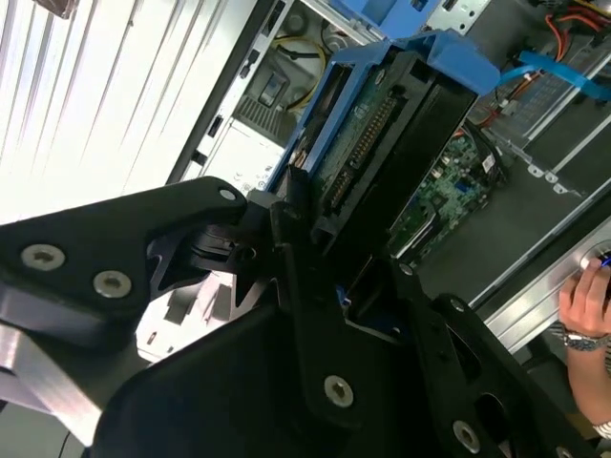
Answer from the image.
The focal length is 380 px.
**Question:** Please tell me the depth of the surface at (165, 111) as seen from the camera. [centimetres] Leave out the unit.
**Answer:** 47.9

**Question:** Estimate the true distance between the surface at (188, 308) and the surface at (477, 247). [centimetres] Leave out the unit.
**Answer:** 44.7

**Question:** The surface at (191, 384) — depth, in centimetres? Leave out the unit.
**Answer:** 6.1

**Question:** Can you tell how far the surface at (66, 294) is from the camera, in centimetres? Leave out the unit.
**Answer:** 6.2

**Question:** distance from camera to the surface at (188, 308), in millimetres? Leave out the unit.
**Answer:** 622

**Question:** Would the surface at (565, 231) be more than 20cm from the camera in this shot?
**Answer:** Yep.

